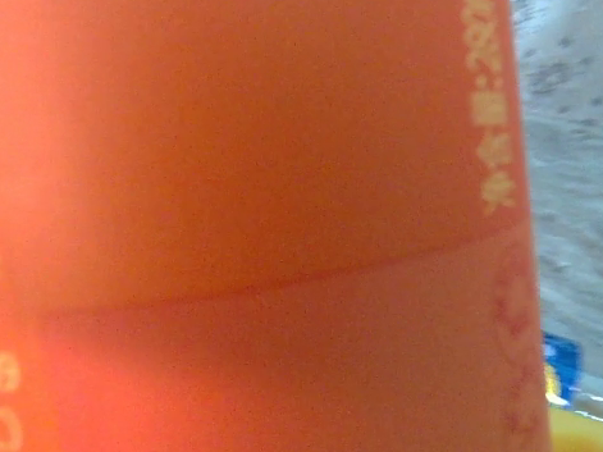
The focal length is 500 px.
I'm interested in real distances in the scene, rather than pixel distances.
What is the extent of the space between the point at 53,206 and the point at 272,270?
0.069ft

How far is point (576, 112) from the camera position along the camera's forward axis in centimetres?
57.4

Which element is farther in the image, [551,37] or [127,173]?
[551,37]

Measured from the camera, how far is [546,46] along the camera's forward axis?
0.523m

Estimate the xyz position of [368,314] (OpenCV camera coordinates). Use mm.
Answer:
(7, 9, 50)

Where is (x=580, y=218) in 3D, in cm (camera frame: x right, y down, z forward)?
(26.6, -0.8, 48.8)

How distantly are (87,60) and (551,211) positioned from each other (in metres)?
0.518

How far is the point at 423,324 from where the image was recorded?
52 millimetres

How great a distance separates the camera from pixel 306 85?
0.154 feet

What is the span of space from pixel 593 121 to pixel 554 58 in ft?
0.311

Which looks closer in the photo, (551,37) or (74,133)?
(74,133)

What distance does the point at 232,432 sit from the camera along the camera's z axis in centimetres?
4.7

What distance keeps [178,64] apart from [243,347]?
0.027m

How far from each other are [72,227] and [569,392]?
14.74 inches

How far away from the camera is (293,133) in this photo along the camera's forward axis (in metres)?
0.047

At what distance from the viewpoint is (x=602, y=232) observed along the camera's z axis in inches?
18.82

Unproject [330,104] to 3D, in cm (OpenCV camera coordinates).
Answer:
(0.3, -1.2, 4.8)

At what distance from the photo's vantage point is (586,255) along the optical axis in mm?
464

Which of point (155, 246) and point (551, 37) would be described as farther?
point (551, 37)

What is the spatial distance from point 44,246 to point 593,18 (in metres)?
0.573

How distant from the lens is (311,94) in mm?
47
